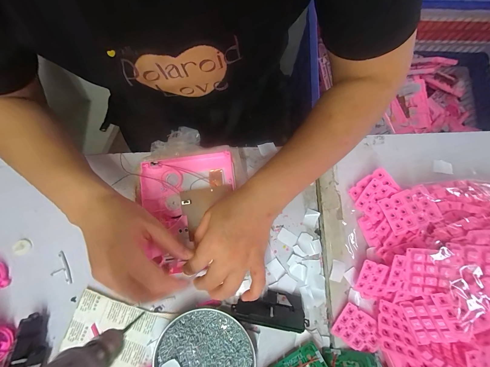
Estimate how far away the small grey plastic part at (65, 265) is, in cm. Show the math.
Opposite edges: (60, 251), (70, 284)
True span ≈ 5.3 cm
Span in the image = √((70 - 60)² + (284 - 251)²) = 34 px
Focal length ≈ 220 px
Depth = focal length · true span / span in the image = 220 · 5.3 / 34 = 34.3 cm
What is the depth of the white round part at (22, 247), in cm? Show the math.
Opposite edges: (13, 247), (31, 247)
True span ≈ 2.9 cm
Span in the image = 31 - 13 = 18 px
Depth = focal length · true span / span in the image = 220 · 2.9 / 18 = 35.4 cm
